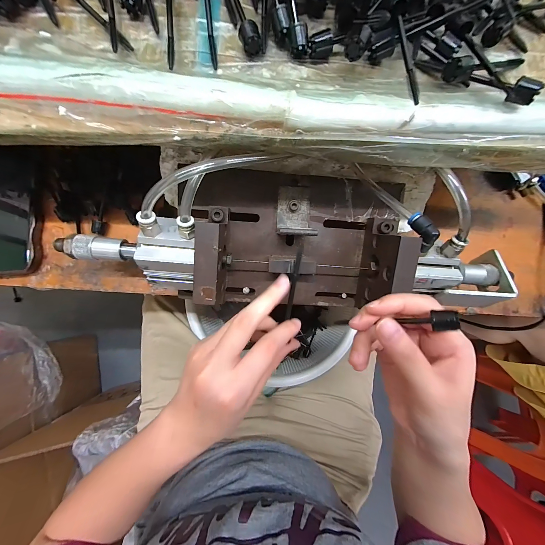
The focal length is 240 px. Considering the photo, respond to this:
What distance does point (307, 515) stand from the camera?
229 millimetres

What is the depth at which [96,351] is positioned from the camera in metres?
0.915

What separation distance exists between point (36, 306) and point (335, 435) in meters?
1.153

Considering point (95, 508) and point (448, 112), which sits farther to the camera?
point (95, 508)

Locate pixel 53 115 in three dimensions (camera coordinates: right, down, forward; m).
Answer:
(-0.150, -0.108, 0.161)

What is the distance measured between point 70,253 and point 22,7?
0.178 meters

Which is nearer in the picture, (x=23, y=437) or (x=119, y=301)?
(x=23, y=437)

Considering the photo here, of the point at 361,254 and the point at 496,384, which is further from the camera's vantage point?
the point at 496,384

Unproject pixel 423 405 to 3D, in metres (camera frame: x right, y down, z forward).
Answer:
(0.102, 0.089, 0.158)

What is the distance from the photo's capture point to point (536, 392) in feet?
1.711

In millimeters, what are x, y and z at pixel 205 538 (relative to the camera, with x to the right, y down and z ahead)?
(-58, 230, 203)

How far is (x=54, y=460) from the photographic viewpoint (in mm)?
633

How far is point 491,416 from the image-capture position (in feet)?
3.573

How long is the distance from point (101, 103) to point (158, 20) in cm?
8.2

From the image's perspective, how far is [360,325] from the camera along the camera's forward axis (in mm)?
179

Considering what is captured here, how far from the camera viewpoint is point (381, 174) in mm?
274

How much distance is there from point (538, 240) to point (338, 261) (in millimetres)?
315

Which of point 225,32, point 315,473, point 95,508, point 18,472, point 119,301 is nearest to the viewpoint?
point 225,32

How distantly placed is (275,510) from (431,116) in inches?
14.61

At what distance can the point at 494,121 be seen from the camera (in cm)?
17.5

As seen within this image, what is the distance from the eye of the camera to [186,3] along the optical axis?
7.12 inches

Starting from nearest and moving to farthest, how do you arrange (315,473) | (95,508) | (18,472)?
(95,508) < (315,473) < (18,472)

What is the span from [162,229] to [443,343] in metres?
0.242
